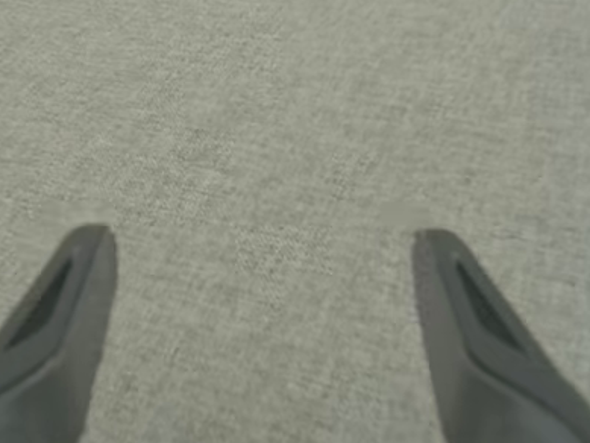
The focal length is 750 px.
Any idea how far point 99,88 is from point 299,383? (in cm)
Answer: Around 11.1 centimetres.
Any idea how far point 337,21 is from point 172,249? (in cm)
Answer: Around 9.9 centimetres.
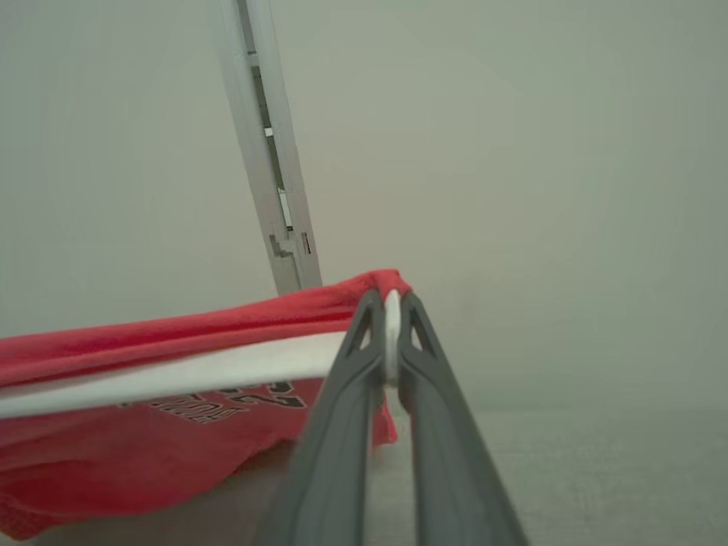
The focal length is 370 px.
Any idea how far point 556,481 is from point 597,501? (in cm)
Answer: Around 2.9 centimetres.
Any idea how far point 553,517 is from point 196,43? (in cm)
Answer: Around 57.7 centimetres.
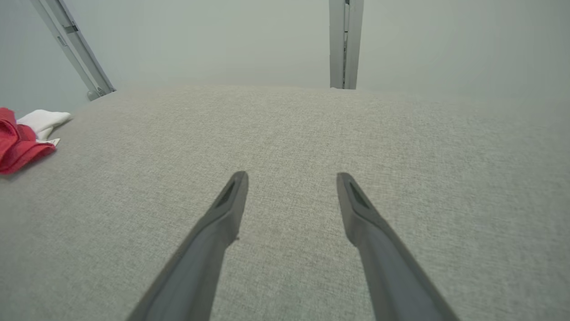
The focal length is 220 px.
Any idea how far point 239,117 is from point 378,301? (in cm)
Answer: Around 26.8 centimetres.
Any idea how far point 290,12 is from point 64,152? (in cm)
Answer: Around 55.0 centimetres.
